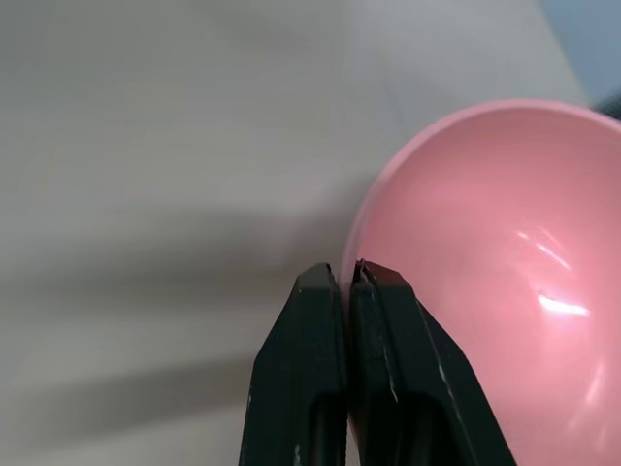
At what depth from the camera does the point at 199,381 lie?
0.359ft

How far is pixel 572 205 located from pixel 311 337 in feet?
0.384

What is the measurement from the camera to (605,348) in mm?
139

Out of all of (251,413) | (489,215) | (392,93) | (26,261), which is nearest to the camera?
(251,413)

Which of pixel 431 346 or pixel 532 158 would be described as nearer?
pixel 431 346

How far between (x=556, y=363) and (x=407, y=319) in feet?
0.355

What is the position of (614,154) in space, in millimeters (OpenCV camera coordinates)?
(92, -23, 113)

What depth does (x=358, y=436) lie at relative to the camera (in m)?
0.068

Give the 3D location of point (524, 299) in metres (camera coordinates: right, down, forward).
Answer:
(0.081, 0.025, 0.140)

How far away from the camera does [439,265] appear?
0.429 ft

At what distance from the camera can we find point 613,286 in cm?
13.8

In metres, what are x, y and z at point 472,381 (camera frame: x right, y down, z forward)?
(0.027, 0.024, 0.062)

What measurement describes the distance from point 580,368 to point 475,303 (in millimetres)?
48

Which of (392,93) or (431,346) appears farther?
(392,93)

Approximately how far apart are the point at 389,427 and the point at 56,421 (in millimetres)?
83

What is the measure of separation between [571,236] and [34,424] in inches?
6.90

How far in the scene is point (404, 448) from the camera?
0.062m

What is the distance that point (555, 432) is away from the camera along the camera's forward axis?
0.132m

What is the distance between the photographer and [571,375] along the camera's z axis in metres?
0.139

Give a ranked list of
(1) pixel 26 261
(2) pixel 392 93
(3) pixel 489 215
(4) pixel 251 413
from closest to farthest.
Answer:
(4) pixel 251 413 → (1) pixel 26 261 → (3) pixel 489 215 → (2) pixel 392 93

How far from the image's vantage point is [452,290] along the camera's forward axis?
134 mm

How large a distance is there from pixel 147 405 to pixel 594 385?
0.500ft

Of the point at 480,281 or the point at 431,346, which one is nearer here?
the point at 431,346
